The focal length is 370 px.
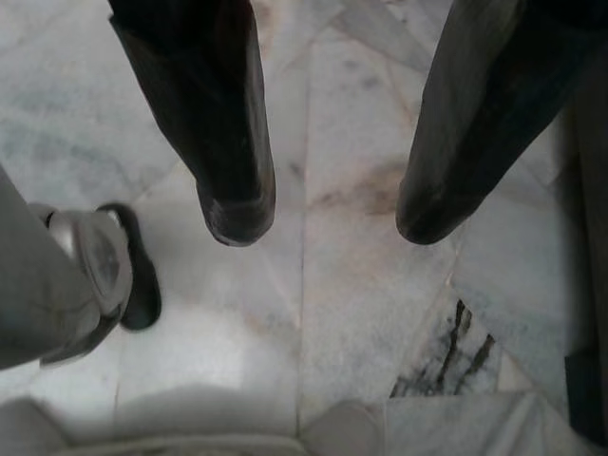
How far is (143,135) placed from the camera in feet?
1.93

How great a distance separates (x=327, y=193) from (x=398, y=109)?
0.698 ft

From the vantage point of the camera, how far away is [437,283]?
0.65 m

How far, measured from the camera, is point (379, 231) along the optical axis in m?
0.64

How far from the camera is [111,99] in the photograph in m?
0.59

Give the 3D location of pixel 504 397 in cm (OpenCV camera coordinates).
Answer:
(34.7, 29.5, 65.3)

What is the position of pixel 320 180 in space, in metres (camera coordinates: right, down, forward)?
(0.022, -0.082, 0.631)

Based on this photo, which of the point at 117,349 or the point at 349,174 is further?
the point at 349,174

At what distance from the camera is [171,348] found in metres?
0.55

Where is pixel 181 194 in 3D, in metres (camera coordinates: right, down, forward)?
(-0.196, -0.056, 0.586)

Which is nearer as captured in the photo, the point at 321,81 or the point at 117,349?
the point at 117,349

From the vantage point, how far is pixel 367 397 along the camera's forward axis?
0.60 m

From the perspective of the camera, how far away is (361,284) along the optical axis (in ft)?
2.04

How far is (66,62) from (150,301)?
399mm

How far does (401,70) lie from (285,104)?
0.771 feet

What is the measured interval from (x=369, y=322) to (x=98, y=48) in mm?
622

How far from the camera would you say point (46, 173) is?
0.55 metres

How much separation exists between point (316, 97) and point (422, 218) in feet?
2.00

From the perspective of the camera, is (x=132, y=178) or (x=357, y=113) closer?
(x=132, y=178)

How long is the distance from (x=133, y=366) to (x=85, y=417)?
0.09 metres

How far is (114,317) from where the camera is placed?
1.191 ft
